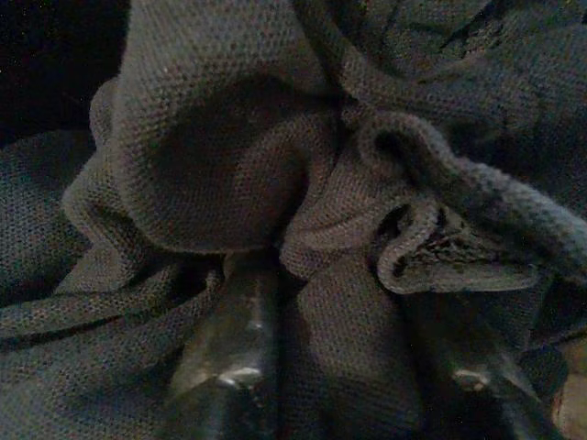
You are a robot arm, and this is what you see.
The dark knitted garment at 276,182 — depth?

7.2 cm.

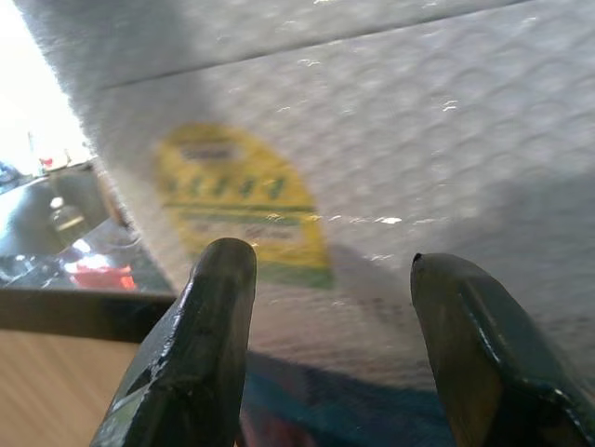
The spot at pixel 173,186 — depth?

16.6 cm.

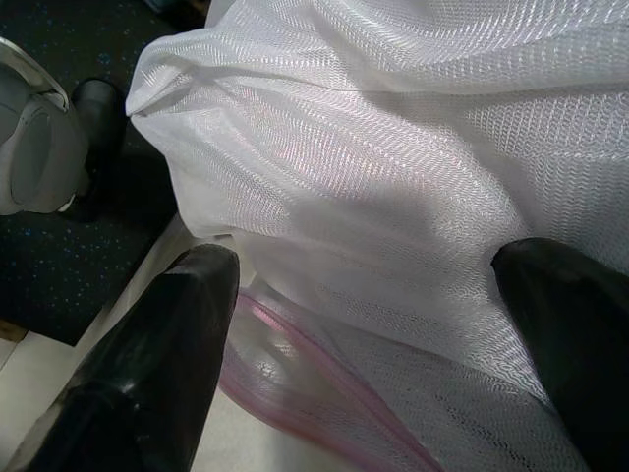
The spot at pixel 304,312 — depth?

12.8 cm.

